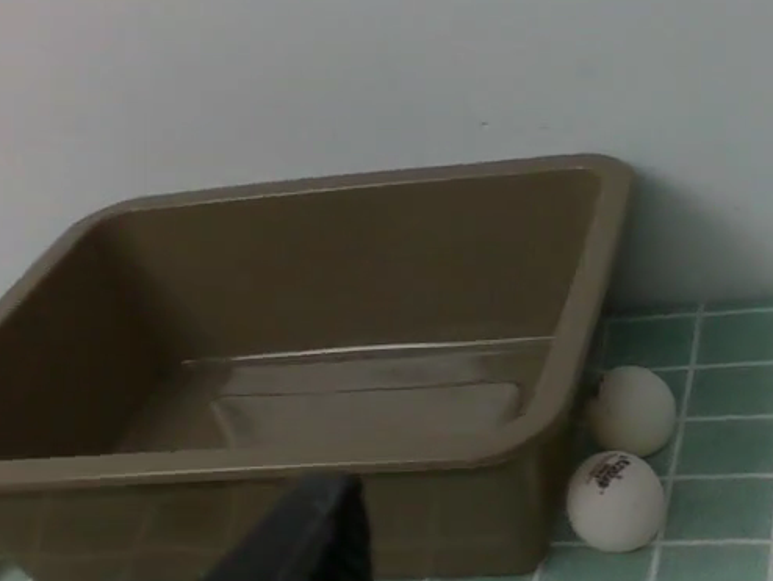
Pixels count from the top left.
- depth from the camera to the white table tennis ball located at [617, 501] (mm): 560
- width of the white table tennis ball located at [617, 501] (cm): 3.9
